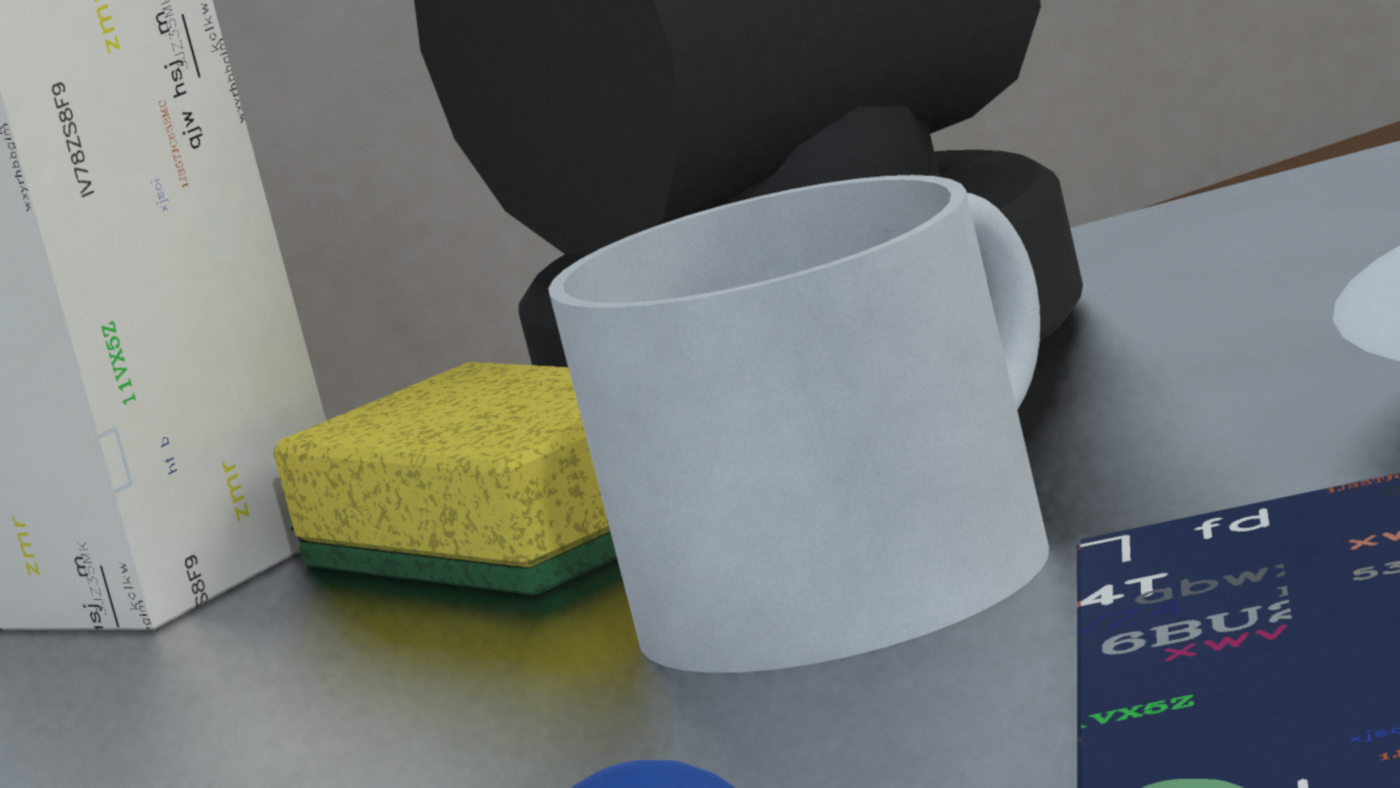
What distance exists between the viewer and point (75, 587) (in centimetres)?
102.2

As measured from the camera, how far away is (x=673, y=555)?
87.3 cm

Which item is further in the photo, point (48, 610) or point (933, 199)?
point (48, 610)

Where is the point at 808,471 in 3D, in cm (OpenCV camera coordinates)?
(2.1, 1.5, 85.7)

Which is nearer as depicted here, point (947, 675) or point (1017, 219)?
point (947, 675)

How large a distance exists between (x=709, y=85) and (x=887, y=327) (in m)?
0.179

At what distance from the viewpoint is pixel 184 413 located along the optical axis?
1020 millimetres

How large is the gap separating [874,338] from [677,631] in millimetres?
73

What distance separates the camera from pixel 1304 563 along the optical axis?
80.2cm

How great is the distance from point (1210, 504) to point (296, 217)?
295.8cm

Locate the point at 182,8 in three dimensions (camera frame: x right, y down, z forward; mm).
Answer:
(-119, -89, 1023)

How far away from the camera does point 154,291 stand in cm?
101.4

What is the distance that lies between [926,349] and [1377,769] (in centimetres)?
19.3

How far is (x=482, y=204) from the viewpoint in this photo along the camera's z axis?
388.8cm

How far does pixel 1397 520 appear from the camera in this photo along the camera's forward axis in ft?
2.668

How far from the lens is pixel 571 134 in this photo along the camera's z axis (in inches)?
41.56
